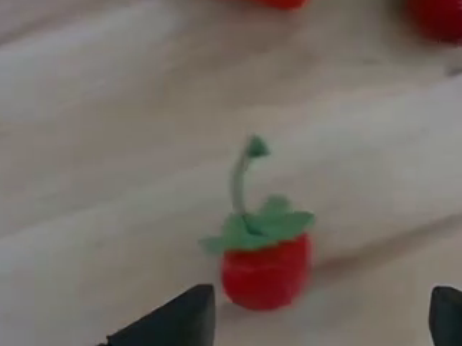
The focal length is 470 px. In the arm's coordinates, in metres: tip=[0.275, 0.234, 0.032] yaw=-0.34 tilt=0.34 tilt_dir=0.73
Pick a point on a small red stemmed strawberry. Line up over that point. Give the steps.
Small red stemmed strawberry: pixel (266, 266)
Spot straight below the gripper: (301, 284)
Gap right in the picture ≈ -0.014 m
Gap up in the picture ≈ 0.009 m
Picture right, in the arm's axes = (cos(yaw), sin(yaw)) = (cos(-0.34), sin(-0.34)) = (0.943, -0.333)
Picture up, in the arm's axes = (-sin(yaw), cos(yaw)) = (0.333, 0.943)
Move = gap right × picture right + gap up × picture up = -0.014 × (0.943, -0.333) + 0.009 × (0.333, 0.943) = (-0.010, 0.013) m
Target = tip + move = (0.275, 0.234) + (-0.010, 0.013) = (0.265, 0.247) m
Distance to move = √((-0.010)² + 0.013²) = 0.016 m
Already lined up (within 0.02 m)? 0.016 < 0.02, so yes
